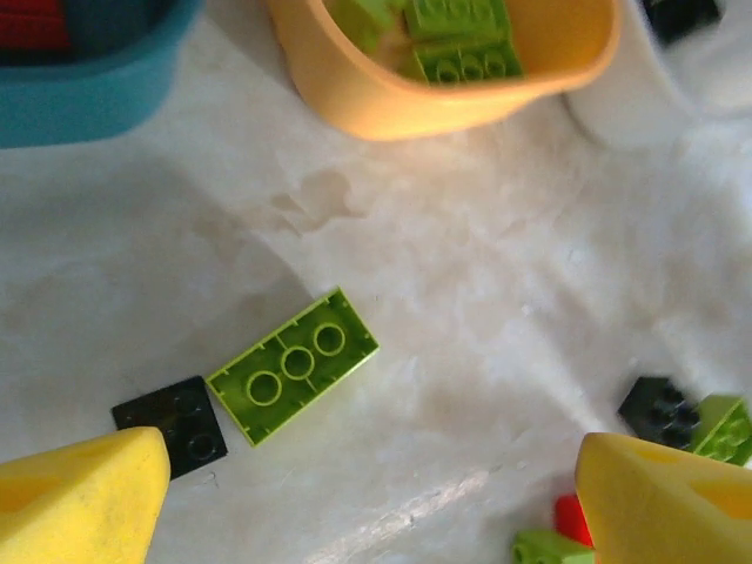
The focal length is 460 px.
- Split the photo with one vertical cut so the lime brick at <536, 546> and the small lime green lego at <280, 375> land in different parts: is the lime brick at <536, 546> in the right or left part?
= right
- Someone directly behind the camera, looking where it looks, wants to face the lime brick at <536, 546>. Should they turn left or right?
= right
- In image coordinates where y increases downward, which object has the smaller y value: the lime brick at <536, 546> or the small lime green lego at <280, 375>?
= the small lime green lego
